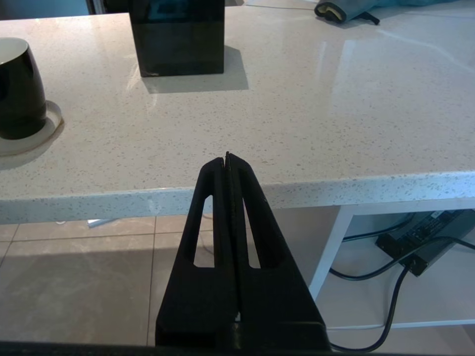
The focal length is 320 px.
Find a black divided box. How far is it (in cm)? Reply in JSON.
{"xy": [176, 25], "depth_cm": 41.2}
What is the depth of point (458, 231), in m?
0.604
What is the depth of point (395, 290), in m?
0.587
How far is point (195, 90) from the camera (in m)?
0.417
